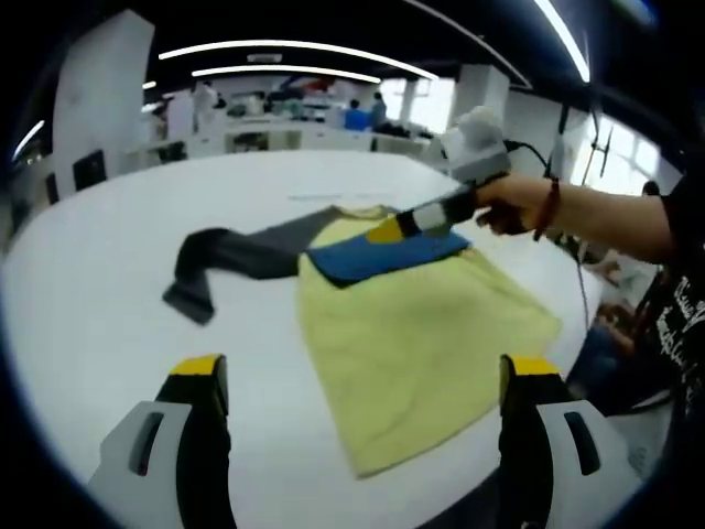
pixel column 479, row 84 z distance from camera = 310.0 cm.
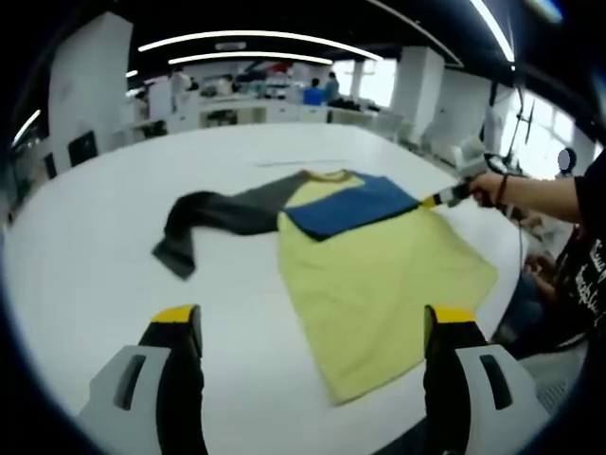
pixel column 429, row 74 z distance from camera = 285.9 cm.
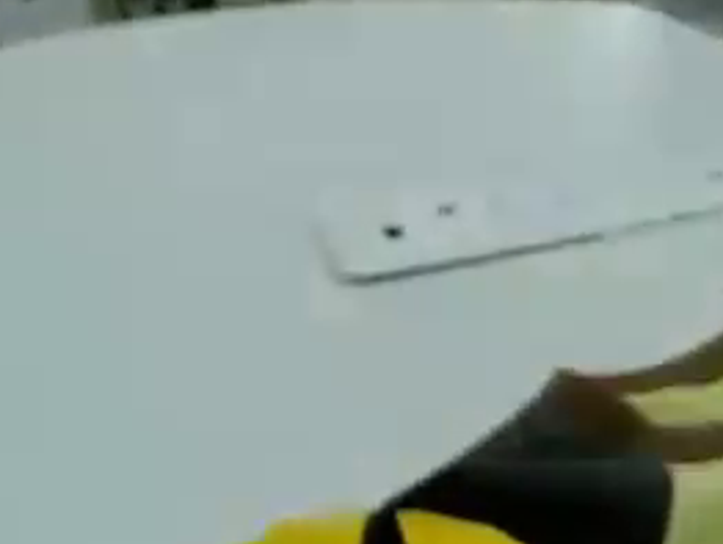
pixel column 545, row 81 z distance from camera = 46.2 cm.
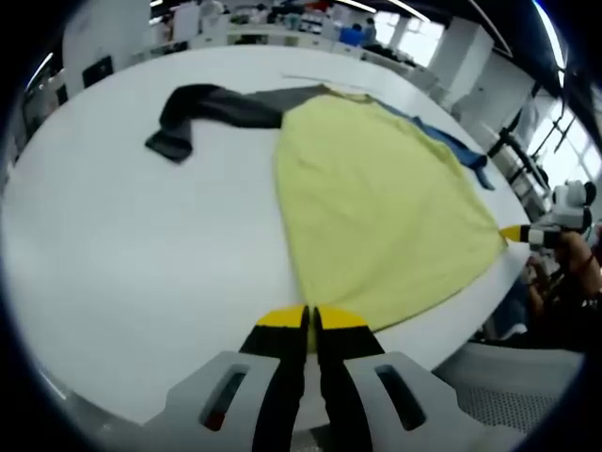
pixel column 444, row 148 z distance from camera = 30.2 cm.
